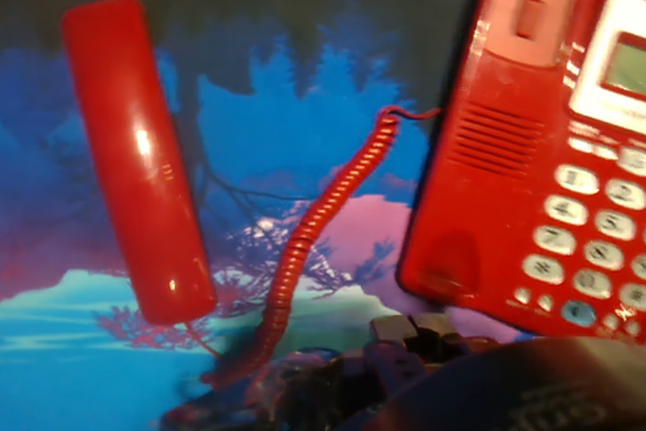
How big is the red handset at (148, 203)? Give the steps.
Actual span ≈ 19.3 cm
Edge pixels: (97, 1), (179, 322)
Span in pixels = √((179 - 97)² + (322 - 1)²) = 331 px
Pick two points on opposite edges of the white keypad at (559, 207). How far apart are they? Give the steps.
Actual span ≈ 2.6 cm
Edge pixels: (545, 203), (587, 217)
Span in pixels = √((587 - 545)² + (217 - 203)²) = 44 px
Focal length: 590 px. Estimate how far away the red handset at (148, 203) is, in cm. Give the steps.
Distance = focal length · actual span / span in pixels = 590 · 19.3 / 331 = 34.4 cm
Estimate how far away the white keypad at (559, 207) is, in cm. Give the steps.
Distance = focal length · actual span / span in pixels = 590 · 2.6 / 44 = 34.9 cm
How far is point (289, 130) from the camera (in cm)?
38.0
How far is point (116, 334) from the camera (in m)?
0.375
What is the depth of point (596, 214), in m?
0.348
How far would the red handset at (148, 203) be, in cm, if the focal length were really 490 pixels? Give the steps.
Distance = focal length · actual span / span in pixels = 490 · 19.3 / 331 = 28.6 cm
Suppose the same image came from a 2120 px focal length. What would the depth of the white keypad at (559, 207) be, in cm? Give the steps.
Distance = focal length · actual span / span in pixels = 2120 · 2.6 / 44 = 125.3 cm
